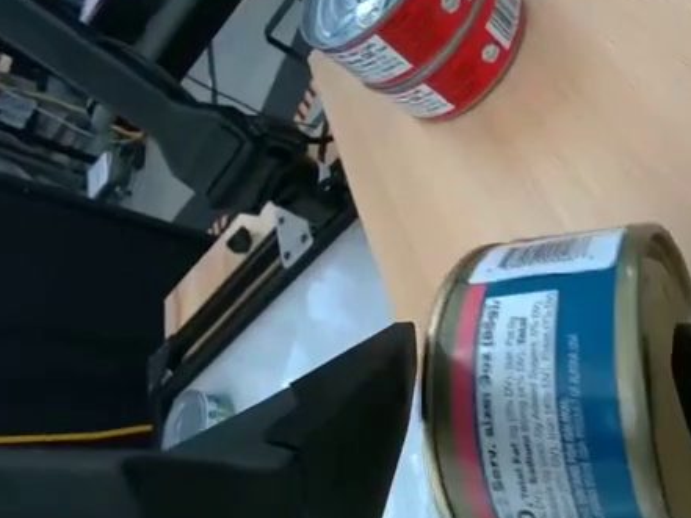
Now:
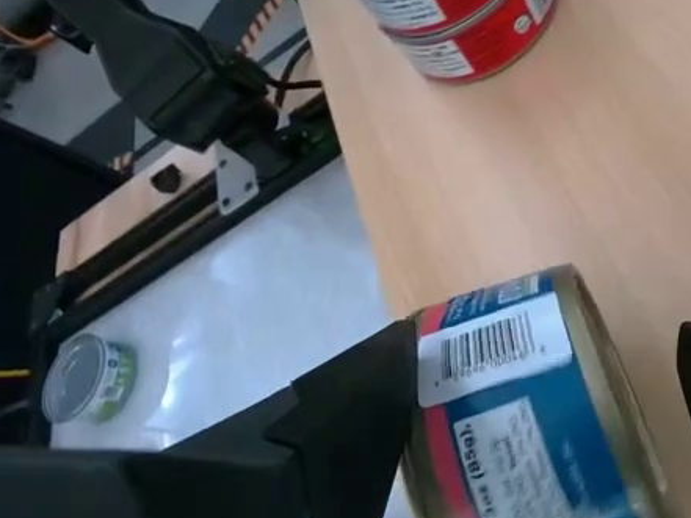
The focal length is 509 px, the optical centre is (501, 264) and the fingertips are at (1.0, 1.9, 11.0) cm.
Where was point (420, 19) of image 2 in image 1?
[390, 70]
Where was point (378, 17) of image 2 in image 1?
[358, 76]
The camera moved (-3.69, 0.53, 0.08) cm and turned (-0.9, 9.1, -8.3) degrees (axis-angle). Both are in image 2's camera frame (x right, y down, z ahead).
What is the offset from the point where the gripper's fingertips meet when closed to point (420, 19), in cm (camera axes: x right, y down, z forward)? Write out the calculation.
In image 1: (390, 70)
Lens distortion: small
Corrected for the turn = (390, 70) rotated by (0.9, -9.1, 8.3) degrees = (333, 31)
Disparity in x = 333 − 420 = -87 px
Pixels from centre = 333 − 501 = -168 px
Depth = (focal length × move right − pixels from centre × move ahead) ÷ disparity = (509 × (-3.69) − (-168) × 0.08) ÷ (-87) = (-1878.21 − (-13.44)) ÷ (-87) = -1864.77 ÷ (-87) = 21.4 cm
Right of the camera ≈ -3.4 cm
Down from the camera ≈ -10.5 cm
From the fingertips = (right, down, depth) − fingertips = (-3.4, -10.5, 21.4) − (1.0, 1.9, 11.0) = (-4.4, -12.4, 10.4) cm
Would the fingertips close on that exact spot? no
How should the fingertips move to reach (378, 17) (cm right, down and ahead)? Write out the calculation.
In image 1: (358, 76)
Lens distortion: small
Corrected for the turn = (358, 76) rotated by (0.9, -9.1, 8.3) degrees = (297, 30)
Disparity in x = 297 − 378 = -81 px
Pixels from centre = 297 − 501 = -204 px
Depth = (focal length × move right − pixels from centre × move ahead) ÷ disparity = (509 × (-3.69) − (-204) × 0.08) ÷ (-81) = (-1878.21 − (-16.32)) ÷ (-81) = -1861.89 ÷ (-81) = 23.0 cm
Right of the camera = (x − centre x) × depth ÷ focal length = (378 − 501) × 23.0 ÷ 509 = -5.6 cm
Down from the camera = (y − centre y) × depth ÷ focal length = (17 − 264) × 23.0 ÷ 509 = -11.2 cm
From the fingertips = (right, down, depth) − fingertips = (-5.6, -11.2, 23.0) − (1.0, 1.9, 11.0) = (-6.6, -13.1, 12.0) cm
Would the fingertips close on that exact spot? no
